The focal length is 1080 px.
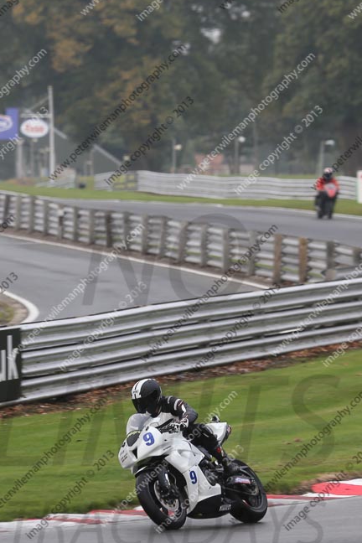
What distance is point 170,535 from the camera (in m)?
8.39

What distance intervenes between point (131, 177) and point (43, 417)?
49.8 m

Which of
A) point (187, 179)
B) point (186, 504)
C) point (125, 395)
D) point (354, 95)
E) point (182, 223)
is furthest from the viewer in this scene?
point (354, 95)

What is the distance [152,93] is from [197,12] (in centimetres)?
1077

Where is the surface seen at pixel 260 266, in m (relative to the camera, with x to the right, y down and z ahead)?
(1.86, -0.13, 25.48)

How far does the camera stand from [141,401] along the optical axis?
863 cm

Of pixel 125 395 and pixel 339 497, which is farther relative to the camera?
pixel 125 395

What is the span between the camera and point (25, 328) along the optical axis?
14377 millimetres

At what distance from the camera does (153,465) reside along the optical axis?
8536 millimetres

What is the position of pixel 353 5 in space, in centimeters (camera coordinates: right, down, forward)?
(1031, -1593, 6511)

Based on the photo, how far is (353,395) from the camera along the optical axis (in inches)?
570

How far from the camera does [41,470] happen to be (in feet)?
35.8

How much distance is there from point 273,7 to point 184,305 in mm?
66980

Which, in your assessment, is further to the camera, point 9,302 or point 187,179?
point 187,179

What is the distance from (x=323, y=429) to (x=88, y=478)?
3.24 m

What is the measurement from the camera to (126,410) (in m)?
14.1

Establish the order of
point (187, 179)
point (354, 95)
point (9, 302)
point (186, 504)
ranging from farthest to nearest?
point (354, 95)
point (187, 179)
point (9, 302)
point (186, 504)

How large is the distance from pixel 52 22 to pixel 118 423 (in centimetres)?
6293

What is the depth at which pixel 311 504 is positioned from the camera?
9380 millimetres

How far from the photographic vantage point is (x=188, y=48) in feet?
256

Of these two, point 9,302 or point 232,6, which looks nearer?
point 9,302

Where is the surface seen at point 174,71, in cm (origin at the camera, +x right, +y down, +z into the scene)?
(-43, -1360, 7385)

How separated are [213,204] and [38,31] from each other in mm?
34146
